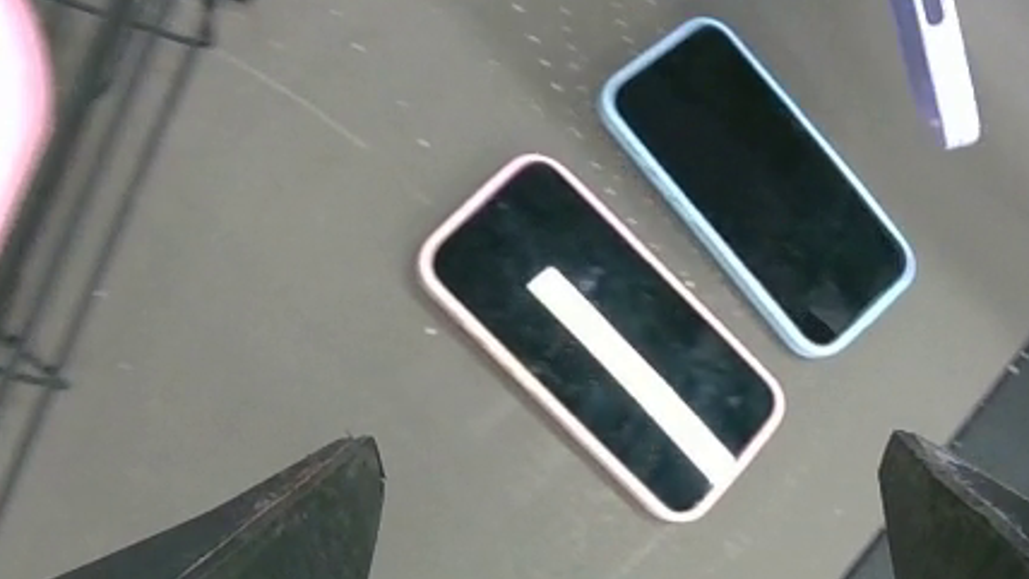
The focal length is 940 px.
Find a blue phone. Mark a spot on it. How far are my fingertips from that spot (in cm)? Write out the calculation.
Where the fingertips would meet: pixel (626, 461), depth ~ 14.9 cm
Blue phone: pixel (760, 181), depth ~ 41.5 cm
Ahead = object depth - fingertip depth = 41.5 - 14.9 = 26.6 cm
Right of the fingertips ~ 6.1 cm
Down from the fingertips ~ -8.9 cm
Straight-line distance = sqrt(ahead**2 + right**2 + down**2) = sqrt(26.6**2 + 6.1**2 + (-8.9)**2) = 28.7 cm
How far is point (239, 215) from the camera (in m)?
0.35
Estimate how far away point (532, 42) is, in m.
0.41
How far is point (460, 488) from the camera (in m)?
0.36
